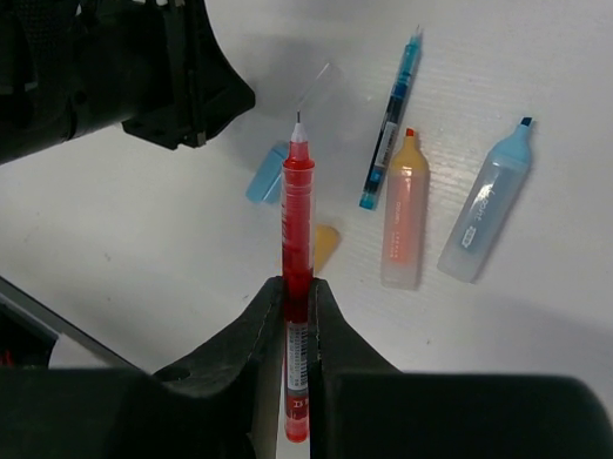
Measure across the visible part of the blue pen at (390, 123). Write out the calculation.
True size ~ 12.3 cm
Edges: (367, 208), (418, 27)
Size in the image = sqrt((418 - 367)**2 + (208 - 27)**2) = 188 px
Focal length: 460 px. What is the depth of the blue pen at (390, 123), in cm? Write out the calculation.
Distance from the camera = focal length * true size / size in the image = 460 * 12.3 / 188 = 30.1 cm
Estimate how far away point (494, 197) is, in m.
0.27
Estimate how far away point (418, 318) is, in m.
0.30
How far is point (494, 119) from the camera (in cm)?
27.8
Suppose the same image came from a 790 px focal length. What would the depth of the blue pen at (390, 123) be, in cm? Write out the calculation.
Distance from the camera = focal length * true size / size in the image = 790 * 12.3 / 188 = 51.7 cm
